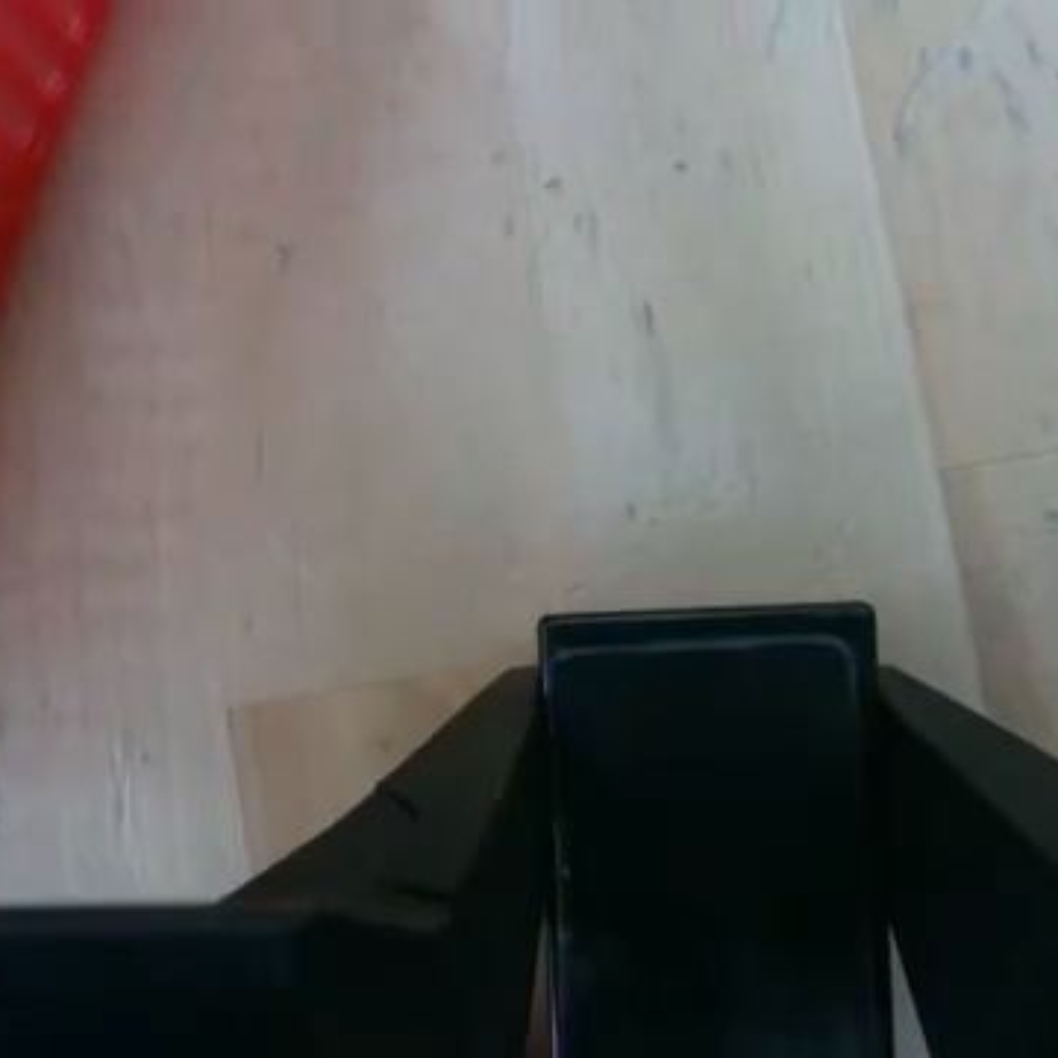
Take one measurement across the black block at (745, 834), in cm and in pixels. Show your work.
Actual span ≈ 3.0 cm
Opposite edges: (555, 842), (878, 829)
Span in the image = sqrt((878 - 555)^2 + (842 - 829)^2) = 323 px
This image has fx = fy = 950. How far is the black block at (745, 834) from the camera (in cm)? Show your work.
Depth = focal length * actual span / span in the image = 950 * 3.0 / 323 = 8.8 cm
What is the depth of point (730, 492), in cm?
10.8
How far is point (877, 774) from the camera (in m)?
0.09
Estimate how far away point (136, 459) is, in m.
0.11
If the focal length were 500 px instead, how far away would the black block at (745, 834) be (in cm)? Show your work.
Depth = focal length * actual span / span in the image = 500 * 3.0 / 323 = 4.6 cm
